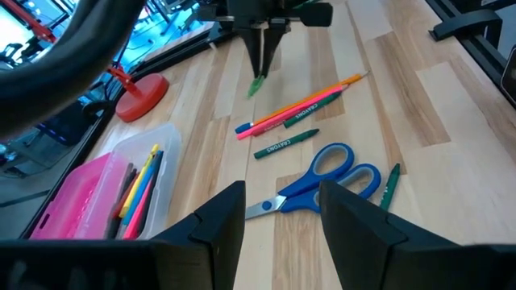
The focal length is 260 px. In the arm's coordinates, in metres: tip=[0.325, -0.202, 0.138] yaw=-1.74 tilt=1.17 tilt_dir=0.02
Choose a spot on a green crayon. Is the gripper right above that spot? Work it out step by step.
Green crayon: at (305, 135)
Going straight down, the gripper lands: below the picture
Error right in the picture: about -0.009 m
Error up in the picture: about 0.174 m
Picture right, in the arm's axes = (cos(yaw), sin(yaw)) = (cos(-1.74), sin(-1.74)) = (-0.168, -0.986)
Picture up, in the arm's axes = (-sin(yaw), cos(yaw)) = (0.986, -0.168)
Move = error right * picture right + error up * picture up = -0.009 * (-0.168, -0.986) + 0.174 * (0.986, -0.168) = (0.173, -0.020) m
New position = tip + move = (0.325, -0.202) + (0.173, -0.020) = (0.498, -0.222) m
Distance to move = sqrt(0.173^2 + (-0.020)^2) = 0.174 m
Lined up (within 0.02 m)? 0.174 >= 0.02, so no
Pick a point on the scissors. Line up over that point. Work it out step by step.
Scissors: at (298, 196)
Going straight down, the gripper lands: below the picture
Error right in the picture: about -0.028 m
Error up in the picture: about 0.091 m
Picture right, in the arm's axes = (cos(yaw), sin(yaw)) = (cos(-1.74), sin(-1.74)) = (-0.168, -0.986)
Picture up, in the arm's axes = (-sin(yaw), cos(yaw)) = (0.986, -0.168)
Move = error right * picture right + error up * picture up = -0.028 * (-0.168, -0.986) + 0.091 * (0.986, -0.168) = (0.094, 0.012) m
New position = tip + move = (0.325, -0.202) + (0.094, 0.012) = (0.419, -0.190) m
Distance to move = sqrt(0.094^2 + 0.012^2) = 0.095 m
Lined up before moving (within 0.02 m)? 0.095 >= 0.02, so no
